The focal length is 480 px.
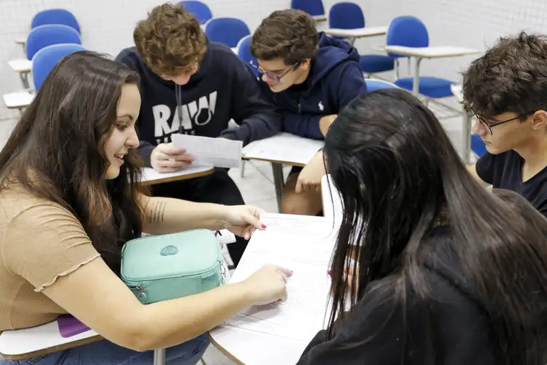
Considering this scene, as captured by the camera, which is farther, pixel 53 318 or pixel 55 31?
pixel 55 31

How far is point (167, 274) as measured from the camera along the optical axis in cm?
105

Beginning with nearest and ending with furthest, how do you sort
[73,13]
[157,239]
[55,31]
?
[157,239] < [55,31] < [73,13]

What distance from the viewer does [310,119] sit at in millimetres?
2136

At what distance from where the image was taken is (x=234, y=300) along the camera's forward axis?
3.28 ft

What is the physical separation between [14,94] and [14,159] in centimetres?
229

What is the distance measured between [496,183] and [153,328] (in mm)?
1079

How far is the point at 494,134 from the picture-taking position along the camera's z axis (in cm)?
125

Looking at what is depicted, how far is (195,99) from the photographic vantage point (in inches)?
81.1

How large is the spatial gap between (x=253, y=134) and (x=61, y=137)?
1.17 m

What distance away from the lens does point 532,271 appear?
68 cm

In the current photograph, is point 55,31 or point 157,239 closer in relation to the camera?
point 157,239

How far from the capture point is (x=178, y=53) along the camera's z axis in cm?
177

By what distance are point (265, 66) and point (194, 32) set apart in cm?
33

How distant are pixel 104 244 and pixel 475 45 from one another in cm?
420

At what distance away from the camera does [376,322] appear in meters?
0.67

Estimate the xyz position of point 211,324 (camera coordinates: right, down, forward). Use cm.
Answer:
(-13, 29, 98)

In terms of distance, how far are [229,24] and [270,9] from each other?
123cm

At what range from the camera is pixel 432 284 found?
0.64 metres

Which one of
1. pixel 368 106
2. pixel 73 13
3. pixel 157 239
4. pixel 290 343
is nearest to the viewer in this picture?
pixel 368 106

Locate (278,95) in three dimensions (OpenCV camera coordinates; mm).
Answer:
(25, -397, 2203)

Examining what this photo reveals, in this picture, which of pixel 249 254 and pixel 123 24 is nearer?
pixel 249 254

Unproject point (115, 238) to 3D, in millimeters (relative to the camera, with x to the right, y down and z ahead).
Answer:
(-400, 141, 1225)
